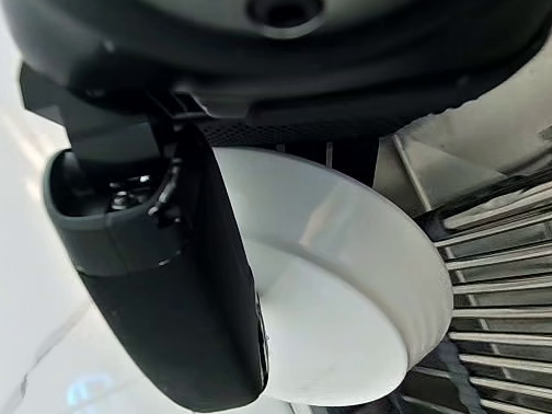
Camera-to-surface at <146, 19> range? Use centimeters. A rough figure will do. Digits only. 4
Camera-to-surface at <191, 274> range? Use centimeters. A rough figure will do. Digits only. 6
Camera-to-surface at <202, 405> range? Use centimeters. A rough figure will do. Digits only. 8
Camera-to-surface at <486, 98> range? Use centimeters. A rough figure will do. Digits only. 16
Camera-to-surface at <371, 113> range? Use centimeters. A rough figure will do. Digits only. 6
